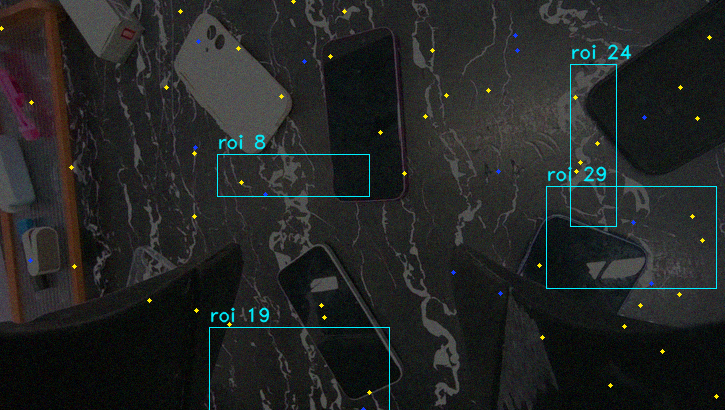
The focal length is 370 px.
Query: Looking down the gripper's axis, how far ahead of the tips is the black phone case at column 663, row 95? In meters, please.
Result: 0.127 meters more.
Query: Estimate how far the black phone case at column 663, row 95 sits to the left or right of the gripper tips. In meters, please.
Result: Close to 0.207 meters right.
